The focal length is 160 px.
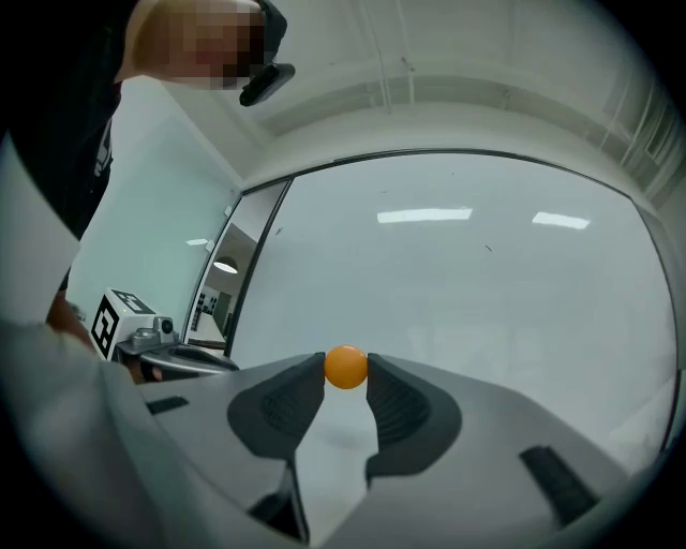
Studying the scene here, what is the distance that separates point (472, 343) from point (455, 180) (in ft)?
0.911

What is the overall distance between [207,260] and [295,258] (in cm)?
129.6

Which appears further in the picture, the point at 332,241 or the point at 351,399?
the point at 332,241

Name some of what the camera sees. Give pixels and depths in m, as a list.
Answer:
- magnet (346, 367): 0.093 m
- whiteboard (482, 279): 0.174 m

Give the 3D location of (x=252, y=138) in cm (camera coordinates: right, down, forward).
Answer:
(-114.1, -165.9, 148.1)

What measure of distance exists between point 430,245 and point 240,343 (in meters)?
0.360

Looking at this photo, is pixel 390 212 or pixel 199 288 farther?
pixel 199 288

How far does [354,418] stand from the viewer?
0.159 meters

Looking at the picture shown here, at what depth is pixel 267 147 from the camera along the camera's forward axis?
1.678 m

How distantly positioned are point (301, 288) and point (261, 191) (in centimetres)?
145.4

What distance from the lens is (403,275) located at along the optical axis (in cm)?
21.1

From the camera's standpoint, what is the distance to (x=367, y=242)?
249 millimetres

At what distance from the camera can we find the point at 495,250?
0.179 m

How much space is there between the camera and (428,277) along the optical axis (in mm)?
199

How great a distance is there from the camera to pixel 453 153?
271 mm

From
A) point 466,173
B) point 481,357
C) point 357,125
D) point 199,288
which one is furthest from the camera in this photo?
point 357,125

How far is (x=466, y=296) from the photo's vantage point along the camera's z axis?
0.174 metres

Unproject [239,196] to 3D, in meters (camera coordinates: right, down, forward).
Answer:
(-0.999, -0.727, 1.285)
